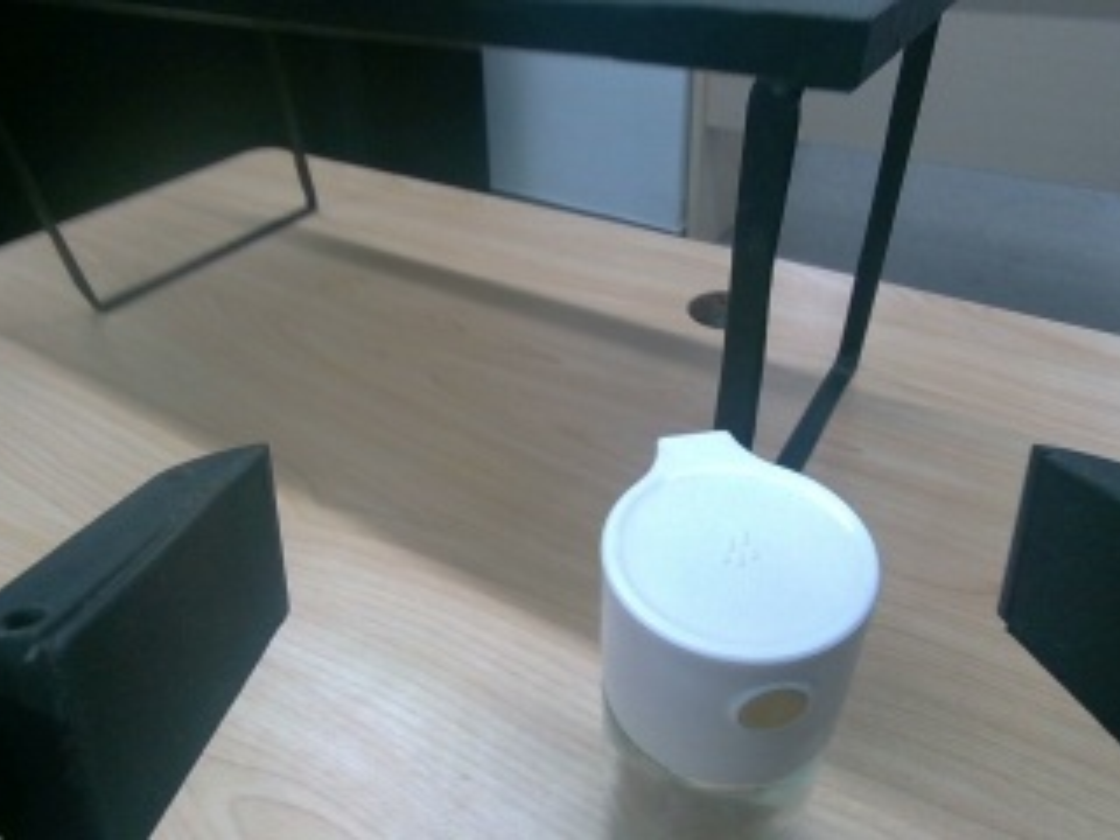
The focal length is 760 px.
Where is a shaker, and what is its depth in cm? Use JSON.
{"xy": [740, 631], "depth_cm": 18.9}
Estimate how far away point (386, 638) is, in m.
0.38
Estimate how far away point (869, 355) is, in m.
0.57
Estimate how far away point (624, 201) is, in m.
2.08
